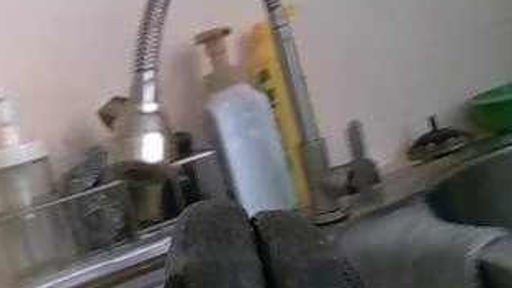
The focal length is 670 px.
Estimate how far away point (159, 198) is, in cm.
57.3
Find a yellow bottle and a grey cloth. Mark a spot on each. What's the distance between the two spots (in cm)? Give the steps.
Yellow bottle: at (262, 71), depth ~ 64.8 cm
Grey cloth: at (419, 267), depth ~ 44.9 cm
Gap in the image plane ~ 18.3 cm
Depth gap = 64.8 - 44.9 = 19.9 cm
Distance = sqrt(gap in the image plane**2 + depth gap**2) = sqrt(18.3**2 + 19.9**2) = 27.0 cm
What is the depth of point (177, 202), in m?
0.581
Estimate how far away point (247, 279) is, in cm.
7.2
